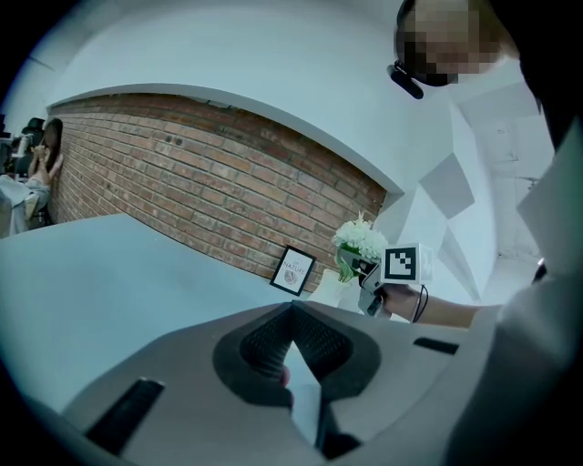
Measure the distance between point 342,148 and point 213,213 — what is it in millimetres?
618

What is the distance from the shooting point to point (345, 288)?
321 millimetres

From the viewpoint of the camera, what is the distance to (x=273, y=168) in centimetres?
57.0

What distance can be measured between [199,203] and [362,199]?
792 millimetres

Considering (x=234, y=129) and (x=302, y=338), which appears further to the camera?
(x=234, y=129)

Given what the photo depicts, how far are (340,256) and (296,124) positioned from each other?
0.513 metres

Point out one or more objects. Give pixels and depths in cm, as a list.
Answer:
- flowers (359, 240): 27.7 cm
- vase (333, 289): 31.8 cm

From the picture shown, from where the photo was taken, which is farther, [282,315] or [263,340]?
[282,315]

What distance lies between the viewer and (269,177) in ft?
1.884

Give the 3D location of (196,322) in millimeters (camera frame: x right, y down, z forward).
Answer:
(-238, 227, 270)

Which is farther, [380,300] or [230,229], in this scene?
[230,229]

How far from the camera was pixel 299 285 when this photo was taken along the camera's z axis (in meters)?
0.622

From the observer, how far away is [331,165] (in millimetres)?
603

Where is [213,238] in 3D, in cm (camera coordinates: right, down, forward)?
(-35.6, 2.8, 58.5)

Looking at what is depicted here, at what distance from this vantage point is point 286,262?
2.048 feet

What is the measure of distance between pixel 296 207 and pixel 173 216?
587 millimetres

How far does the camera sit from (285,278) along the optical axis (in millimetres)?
619

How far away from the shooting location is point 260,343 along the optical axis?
2.63 inches
